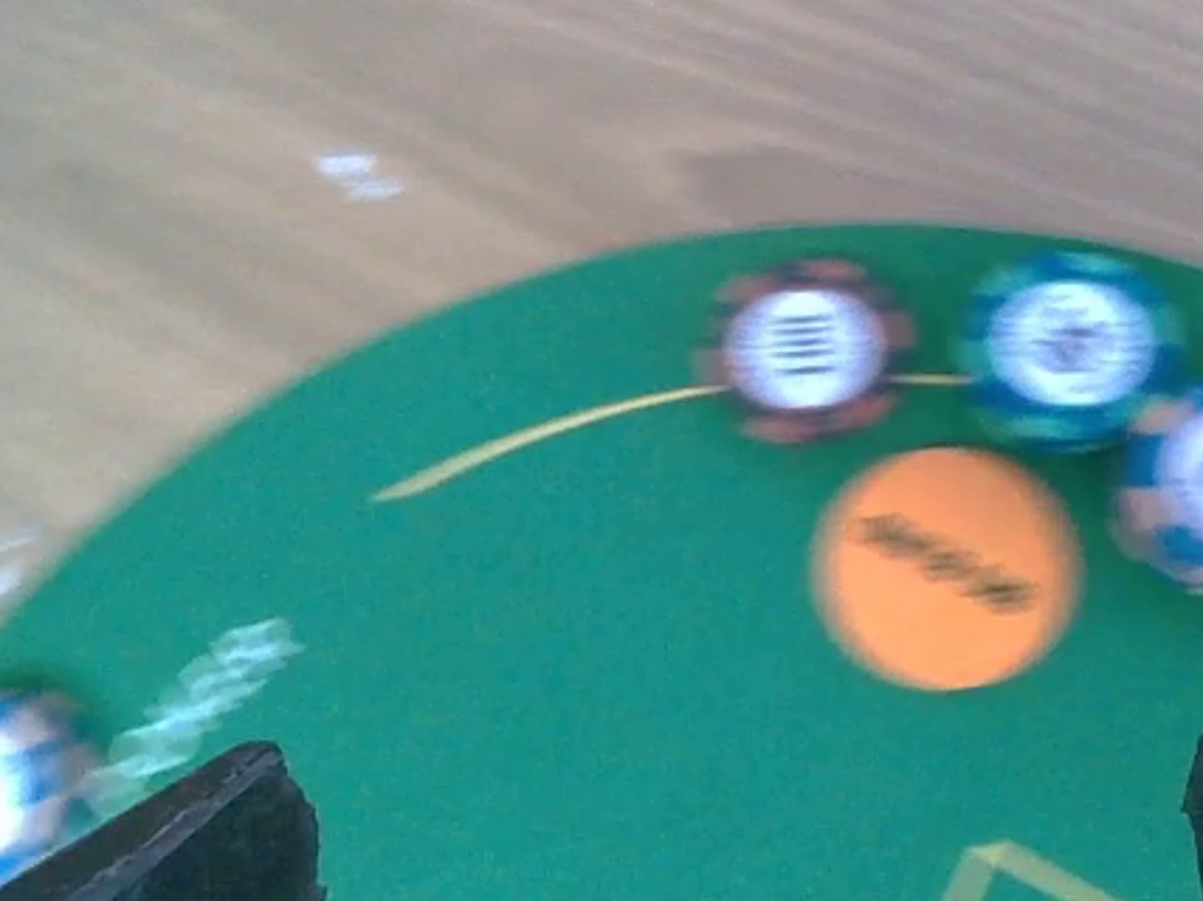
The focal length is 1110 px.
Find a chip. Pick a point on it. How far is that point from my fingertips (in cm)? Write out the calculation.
Where the fingertips would meet: pixel (753, 800), depth ≈ 9.6 cm
Chip: pixel (1071, 339), depth ≈ 22.3 cm
Ahead = object depth - fingertip depth = 22.3 - 9.6 = 12.7 cm
Right of the fingertips ≈ 6.5 cm
Down from the fingertips ≈ -4.9 cm
Straight-line distance = √(ahead² + right² + down²) = √(12.7² + 6.5² + (-4.9)²) = 15.1 cm
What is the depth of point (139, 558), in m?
0.242
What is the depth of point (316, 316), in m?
0.254
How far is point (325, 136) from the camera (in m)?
0.266
